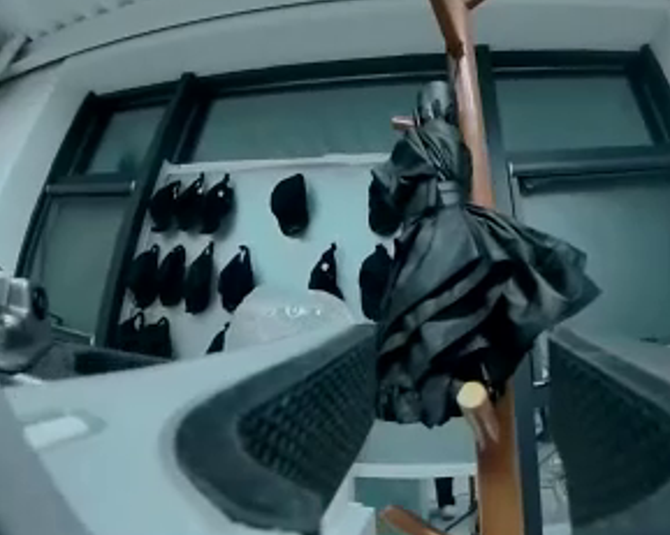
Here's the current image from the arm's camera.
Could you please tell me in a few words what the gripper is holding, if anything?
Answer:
Nothing at the moment.
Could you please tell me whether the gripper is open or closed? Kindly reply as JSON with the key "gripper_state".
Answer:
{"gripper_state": "open"}
For my depth test, please say which of point x=188, y=126 and the umbrella at x=453, y=272 is the farther object.
Answer:
point x=188, y=126
How far off is point x=221, y=107 from whoever took this picture in cm? Round it. Number only.
Answer:
196
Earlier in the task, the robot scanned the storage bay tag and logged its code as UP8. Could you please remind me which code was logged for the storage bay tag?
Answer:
The storage bay tag's code was logged as UP8.
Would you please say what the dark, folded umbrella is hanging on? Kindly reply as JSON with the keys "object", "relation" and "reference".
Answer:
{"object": "dark folded umbrella", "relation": "hanging on", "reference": "wooden coat stand"}
what is distance of point x=381, y=1 to the camera
(Unit: cm) Round it. Number only.
Answer:
127
